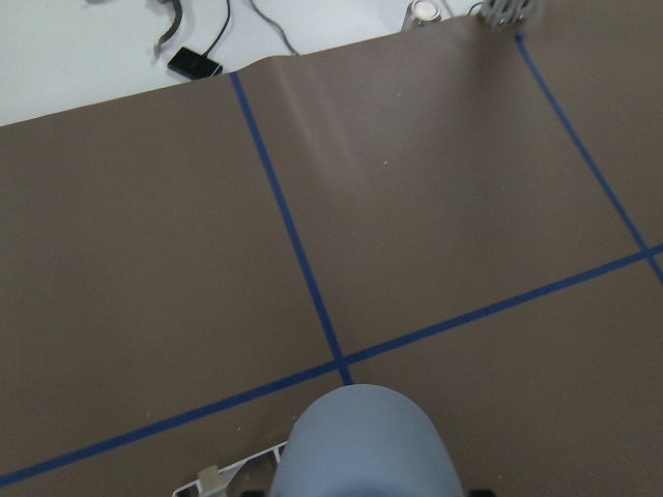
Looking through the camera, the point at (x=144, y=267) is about 0.537 m away.
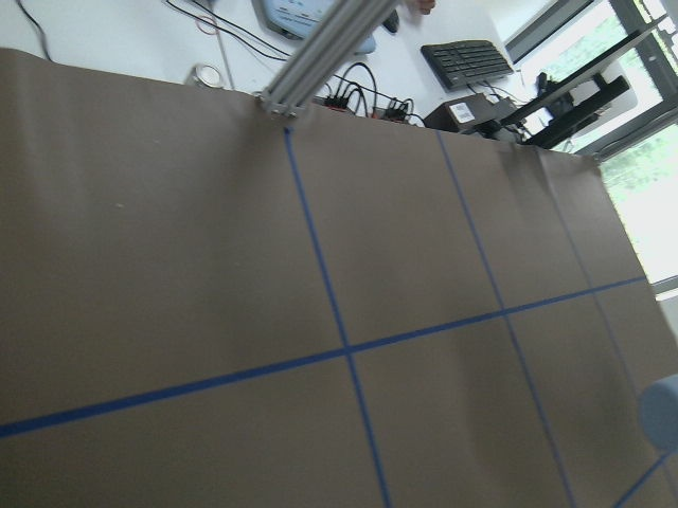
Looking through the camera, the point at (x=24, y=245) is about 0.470 m away.
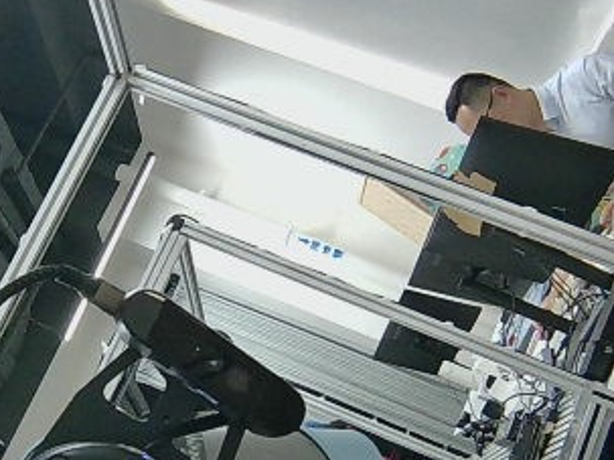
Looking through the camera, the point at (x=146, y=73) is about 1.536 m away.
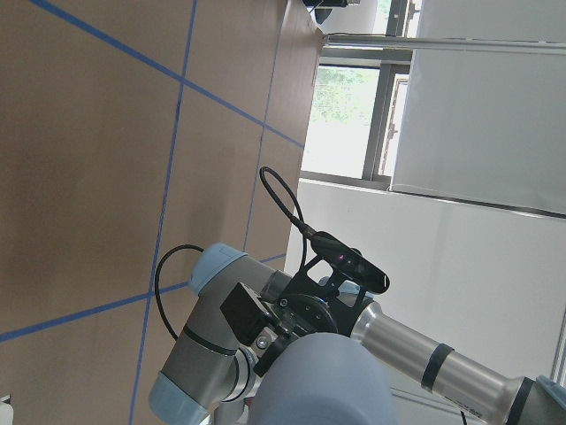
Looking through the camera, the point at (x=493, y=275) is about 2.095 m away.
